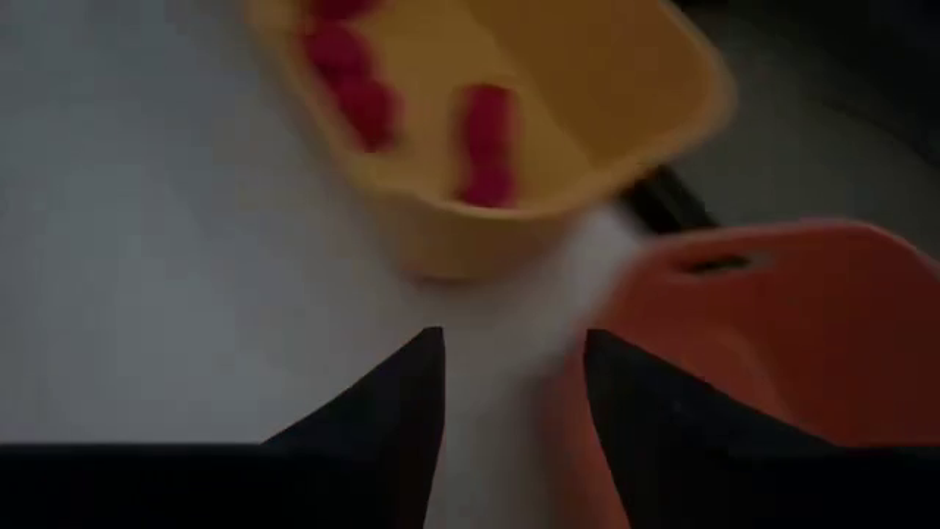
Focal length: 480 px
(1) Project the fingertip-to-orange basket at 787,309 vector onto the approach axis: how long is it in cm? Format: JSON
Solution: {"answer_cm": 7.3}
(2) On which side, left or right, of the fingers is the orange basket at 787,309? Format: JSON
Solution: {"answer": "right"}
